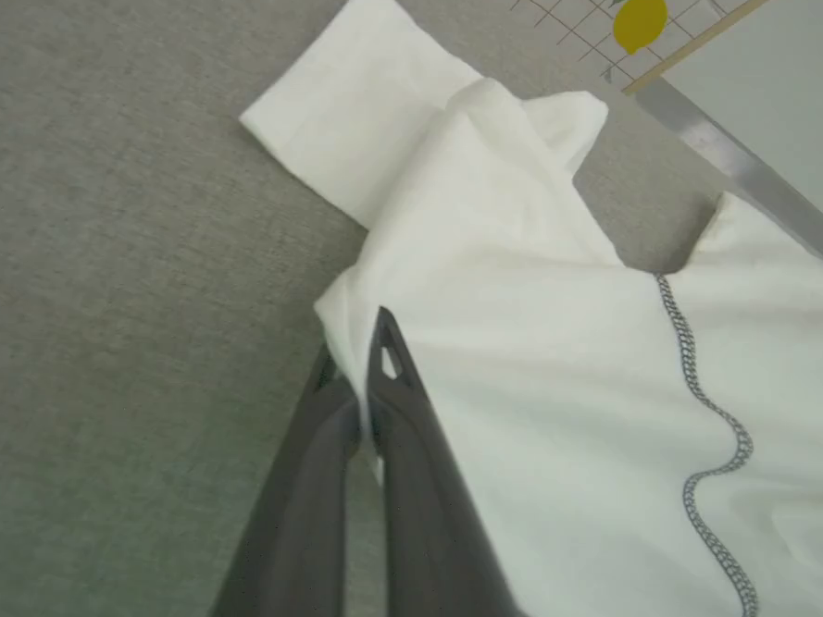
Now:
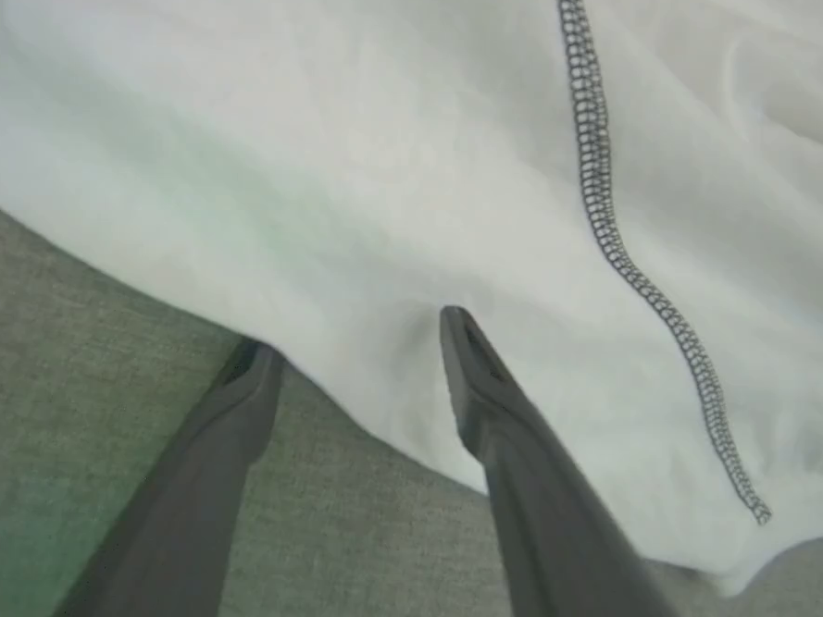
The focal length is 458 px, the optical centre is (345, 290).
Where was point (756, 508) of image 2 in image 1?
out of view
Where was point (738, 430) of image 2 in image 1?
out of view
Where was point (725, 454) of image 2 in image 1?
out of view
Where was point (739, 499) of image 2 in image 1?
out of view
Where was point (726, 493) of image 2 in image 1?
out of view
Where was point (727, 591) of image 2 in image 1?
out of view
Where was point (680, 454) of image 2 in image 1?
out of view
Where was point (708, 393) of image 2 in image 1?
out of view
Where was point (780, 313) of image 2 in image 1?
out of view
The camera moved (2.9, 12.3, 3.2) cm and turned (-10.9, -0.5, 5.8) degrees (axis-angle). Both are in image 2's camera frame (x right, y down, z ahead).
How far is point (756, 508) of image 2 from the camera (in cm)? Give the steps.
Match in image 1: out of view, so can't triangulate
Depth by eye: about 16.5 cm
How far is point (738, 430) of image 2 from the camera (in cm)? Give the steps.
Match in image 1: out of view, so can't triangulate
Depth by eye: about 16.2 cm
